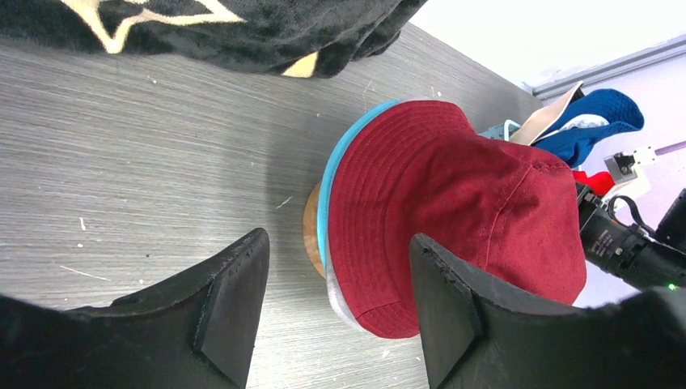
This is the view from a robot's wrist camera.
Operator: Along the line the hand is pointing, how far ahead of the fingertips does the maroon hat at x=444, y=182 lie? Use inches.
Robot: about 3.4 inches
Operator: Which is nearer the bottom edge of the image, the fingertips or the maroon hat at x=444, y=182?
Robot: the fingertips
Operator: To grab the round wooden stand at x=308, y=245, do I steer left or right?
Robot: left
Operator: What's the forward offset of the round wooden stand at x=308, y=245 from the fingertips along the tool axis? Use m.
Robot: about 0.133 meters
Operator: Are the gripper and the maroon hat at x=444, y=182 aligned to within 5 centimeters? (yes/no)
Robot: no
